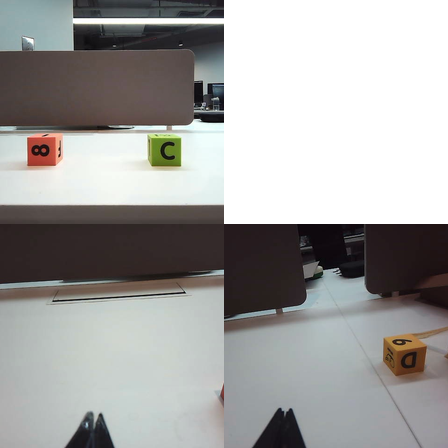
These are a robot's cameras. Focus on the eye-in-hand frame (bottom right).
fingertips to the yellow block at pixel x=405, y=354 along approach axis: 22.7 centimeters.
the yellow block at pixel x=405, y=354 side relative to gripper (left/right): Right.
